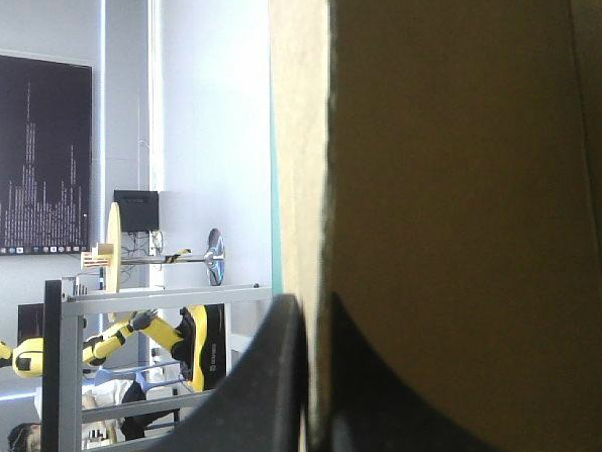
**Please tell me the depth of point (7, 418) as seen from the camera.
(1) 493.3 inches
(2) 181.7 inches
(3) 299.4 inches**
(2) 181.7 inches

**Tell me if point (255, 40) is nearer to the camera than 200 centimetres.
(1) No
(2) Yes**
(1) No

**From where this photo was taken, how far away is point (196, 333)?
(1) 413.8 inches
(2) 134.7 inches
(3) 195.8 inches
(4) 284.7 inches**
(2) 134.7 inches

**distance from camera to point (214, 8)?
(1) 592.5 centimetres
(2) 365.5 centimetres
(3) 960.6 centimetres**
(2) 365.5 centimetres

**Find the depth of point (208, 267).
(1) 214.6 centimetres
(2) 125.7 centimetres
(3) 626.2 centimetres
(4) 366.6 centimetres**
(4) 366.6 centimetres

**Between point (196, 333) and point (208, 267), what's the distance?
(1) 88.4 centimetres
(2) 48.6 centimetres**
(2) 48.6 centimetres

